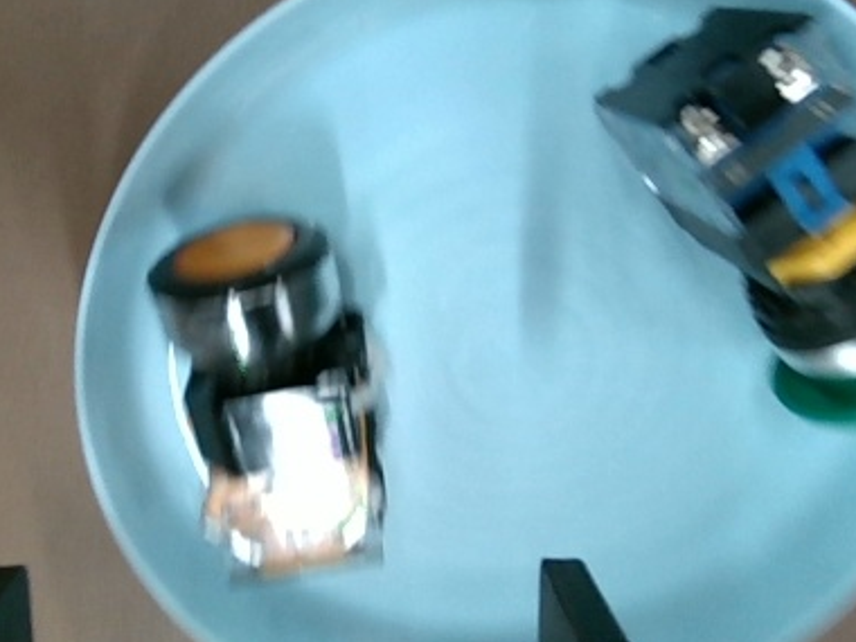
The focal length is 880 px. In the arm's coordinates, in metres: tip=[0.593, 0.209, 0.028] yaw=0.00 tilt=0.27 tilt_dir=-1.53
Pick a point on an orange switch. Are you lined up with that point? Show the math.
Orange switch: pixel (264, 388)
Where the gripper would land: (292, 545)
Gap right in the image: about -0.004 m
Gap up in the image: about 0.034 m
Image right, in the arm's axes = (cos(yaw), sin(yaw)) = (cos(0.00), sin(0.00)) = (1.000, 0.000)
Image up, in the arm's axes = (-sin(yaw), cos(yaw)) = (0.000, 1.000)
Move = gap right * image right + gap up * image up = -0.004 * (1.000, 0.000) + 0.034 * (0.000, 1.000) = (-0.004, 0.034) m
Goal = tip + move = (0.593, 0.209) + (-0.004, 0.034) = (0.589, 0.243) m
Length of the move = sqrt((-0.004)^2 + 0.034^2) = 0.034 m
Lined up (within 0.02 m)? 0.034 >= 0.02, so no
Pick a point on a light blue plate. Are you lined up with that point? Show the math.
Light blue plate: pixel (519, 357)
Where the gripper would land: (292, 545)
Gap right in the image: about 0.050 m
Gap up in the image: about 0.025 m
Image right, in the arm's axes = (cos(yaw), sin(yaw)) = (cos(0.00), sin(0.00)) = (1.000, 0.000)
Image up, in the arm's axes = (-sin(yaw), cos(yaw)) = (0.000, 1.000)
Move = gap right * image right + gap up * image up = 0.050 * (1.000, 0.000) + 0.025 * (0.000, 1.000) = (0.050, 0.025) m
Goal = tip + move = (0.593, 0.209) + (0.050, 0.025) = (0.643, 0.234) m
Length of the move = sqrt(0.050^2 + 0.025^2) = 0.056 m
Lined up (within 0.02 m)? 0.056 >= 0.02, so no
